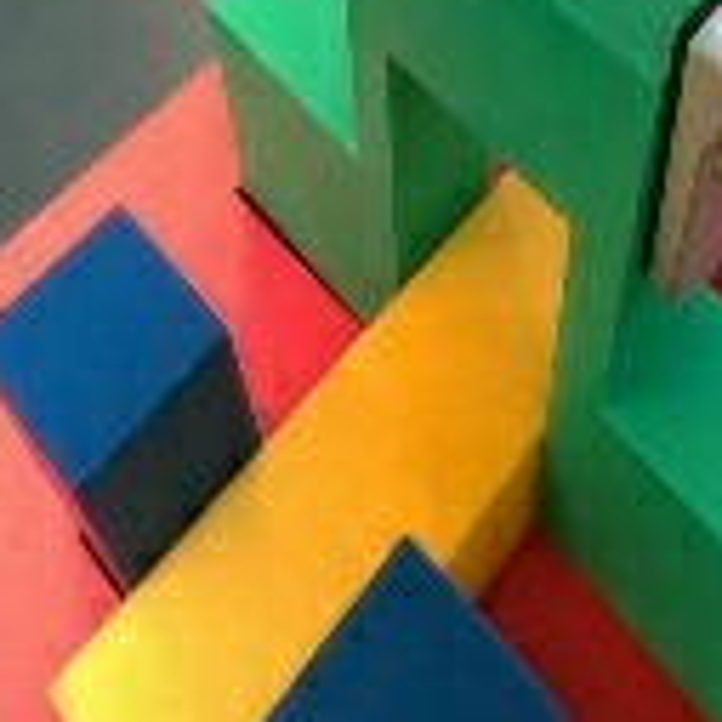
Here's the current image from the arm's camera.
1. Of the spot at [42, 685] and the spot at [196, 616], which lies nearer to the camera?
spot at [196, 616]
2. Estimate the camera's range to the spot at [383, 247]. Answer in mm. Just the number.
181
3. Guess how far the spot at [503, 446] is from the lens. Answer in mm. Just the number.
163
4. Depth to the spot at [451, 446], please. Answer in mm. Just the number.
164
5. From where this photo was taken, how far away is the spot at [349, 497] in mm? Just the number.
162
